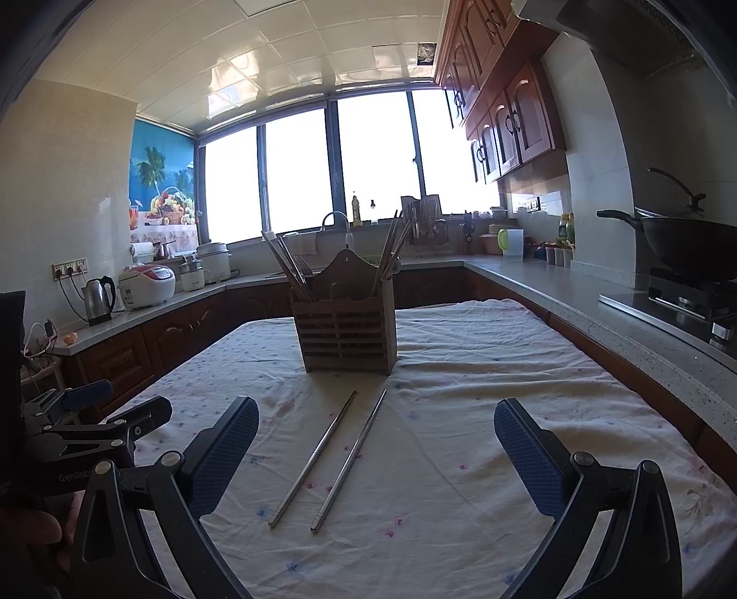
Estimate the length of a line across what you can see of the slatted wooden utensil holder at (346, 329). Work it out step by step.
Actual size ≈ 19.2 cm
Opposite edges: (340, 251), (346, 370)
Apparent size = √((346 − 340)² + (370 − 251)²) = 119 px
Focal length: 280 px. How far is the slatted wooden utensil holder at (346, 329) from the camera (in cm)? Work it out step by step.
Depth = focal length × actual size / apparent size = 280 × 19.2 / 119 = 45.2 cm
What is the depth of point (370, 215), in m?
2.073
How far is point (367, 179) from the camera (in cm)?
206.8
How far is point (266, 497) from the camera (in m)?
0.196
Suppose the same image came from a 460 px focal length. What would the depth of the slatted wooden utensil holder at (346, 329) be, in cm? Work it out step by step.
Depth = focal length × actual size / apparent size = 460 × 19.2 / 119 = 74.2 cm
